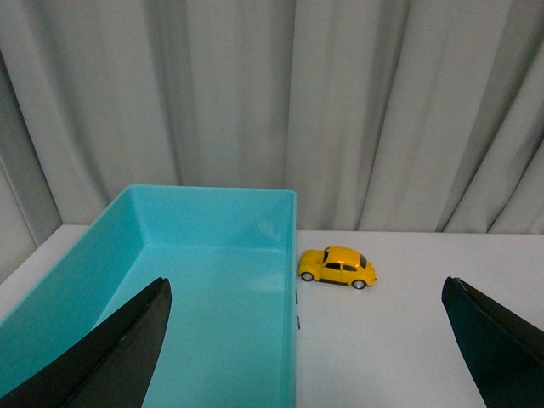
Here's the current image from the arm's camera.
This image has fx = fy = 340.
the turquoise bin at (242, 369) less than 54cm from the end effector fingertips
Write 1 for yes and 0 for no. 1
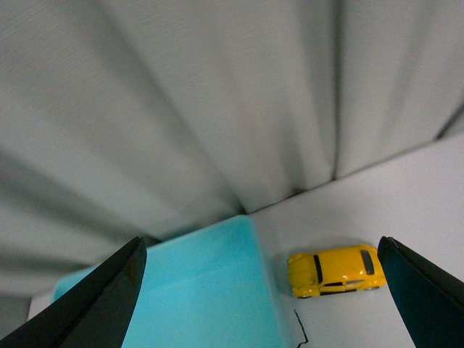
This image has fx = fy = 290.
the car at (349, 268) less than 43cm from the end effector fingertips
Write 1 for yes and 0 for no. 1
